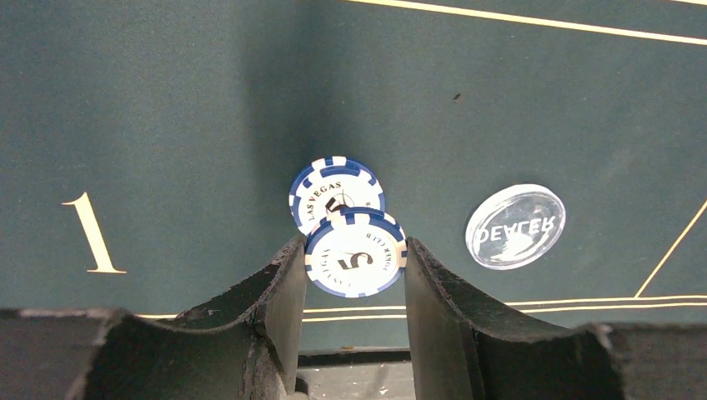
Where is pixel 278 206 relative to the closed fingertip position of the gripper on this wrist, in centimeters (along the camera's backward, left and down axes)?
(-0.8, 3.4, -1.6)

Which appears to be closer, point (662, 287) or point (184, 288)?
point (184, 288)

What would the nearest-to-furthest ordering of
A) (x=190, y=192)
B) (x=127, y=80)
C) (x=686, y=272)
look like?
(x=127, y=80) < (x=190, y=192) < (x=686, y=272)

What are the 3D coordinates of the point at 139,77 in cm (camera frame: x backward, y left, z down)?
(-12.2, 7.5, -4.3)

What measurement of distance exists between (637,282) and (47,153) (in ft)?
1.03

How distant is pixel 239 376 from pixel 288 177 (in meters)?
0.10

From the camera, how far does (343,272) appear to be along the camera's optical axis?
13.5cm

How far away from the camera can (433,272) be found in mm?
106

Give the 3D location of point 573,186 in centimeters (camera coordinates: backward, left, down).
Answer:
(-17.5, -10.4, -0.8)

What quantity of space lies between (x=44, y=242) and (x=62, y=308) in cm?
4.1

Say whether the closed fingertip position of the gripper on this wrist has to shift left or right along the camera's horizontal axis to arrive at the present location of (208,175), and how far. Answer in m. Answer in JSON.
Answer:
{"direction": "left", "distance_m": 0.060}

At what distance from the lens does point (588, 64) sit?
14.2cm

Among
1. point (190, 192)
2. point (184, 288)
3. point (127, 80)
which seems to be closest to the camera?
point (127, 80)

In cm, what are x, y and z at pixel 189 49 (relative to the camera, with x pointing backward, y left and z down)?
(-12.0, 5.7, -5.2)

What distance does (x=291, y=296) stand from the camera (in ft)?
0.31

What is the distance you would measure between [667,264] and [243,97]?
26.0 cm

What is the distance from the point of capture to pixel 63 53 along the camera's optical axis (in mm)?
115

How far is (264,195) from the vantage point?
0.15m

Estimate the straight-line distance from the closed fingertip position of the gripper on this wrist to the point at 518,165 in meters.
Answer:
0.08

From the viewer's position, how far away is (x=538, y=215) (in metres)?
0.18

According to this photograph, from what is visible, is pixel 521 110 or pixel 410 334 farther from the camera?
pixel 521 110

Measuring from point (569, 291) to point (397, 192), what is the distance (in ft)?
0.46

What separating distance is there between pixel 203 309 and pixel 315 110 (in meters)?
0.09

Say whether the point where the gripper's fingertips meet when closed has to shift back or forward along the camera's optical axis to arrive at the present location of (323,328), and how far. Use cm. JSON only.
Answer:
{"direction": "forward", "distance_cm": 5.7}

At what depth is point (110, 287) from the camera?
16.9 cm

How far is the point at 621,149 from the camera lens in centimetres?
16.7

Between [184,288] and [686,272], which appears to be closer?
[184,288]
